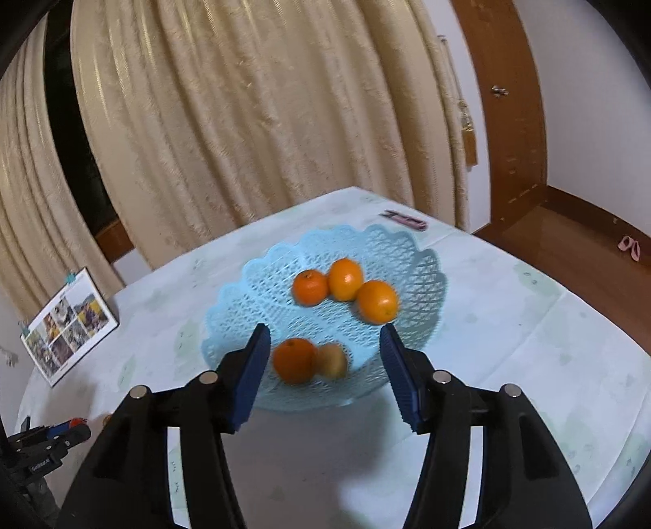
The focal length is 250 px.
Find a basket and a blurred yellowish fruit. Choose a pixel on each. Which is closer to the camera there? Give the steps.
Basket: pixel (244, 285), depth ~ 26.5 cm
Blurred yellowish fruit: pixel (333, 360), depth ~ 17.2 cm
Comparison: 17.2 < 26.5
Closer: blurred yellowish fruit
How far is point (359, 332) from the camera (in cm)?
21.9
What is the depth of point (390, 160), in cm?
76.0
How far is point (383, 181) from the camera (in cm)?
81.4
